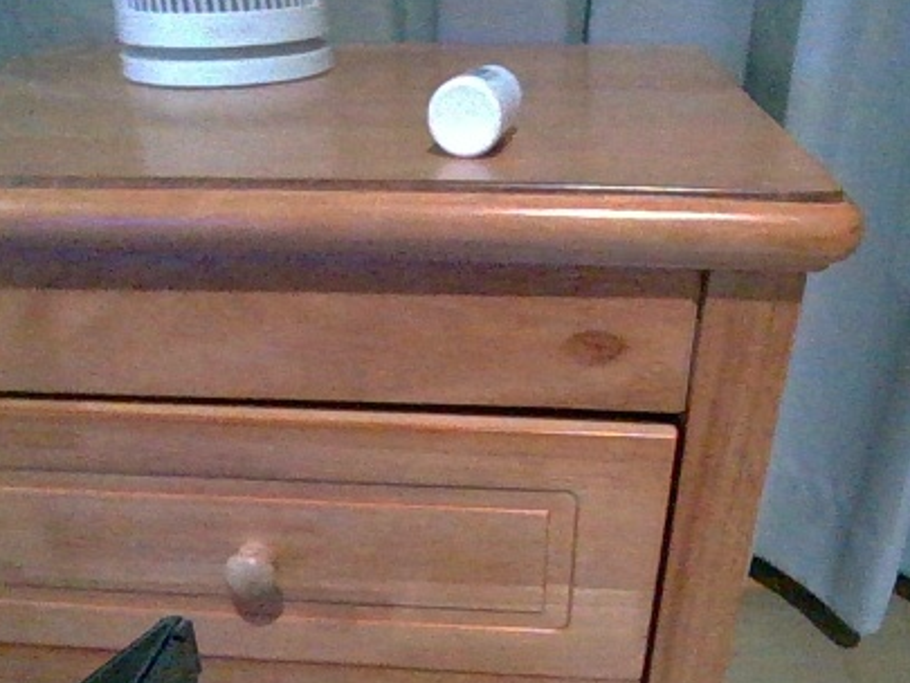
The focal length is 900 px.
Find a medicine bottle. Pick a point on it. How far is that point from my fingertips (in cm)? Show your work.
Where the fingertips would meet: pixel (554, 652), depth ≈ 10.0 cm
Medicine bottle: pixel (477, 108), depth ≈ 35.4 cm
Forward = object depth - fingertip depth = 35.4 - 10.0 = 25.4 cm
Right of the fingertips ≈ -1.0 cm
Down from the fingertips ≈ -15.8 cm
Distance = √(forward² + right² + down²) = √(25.4² + (-1.0)² + (-15.8)²) = 29.9 cm
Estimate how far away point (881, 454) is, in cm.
74.8
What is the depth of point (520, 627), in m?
0.449
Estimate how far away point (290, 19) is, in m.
0.529
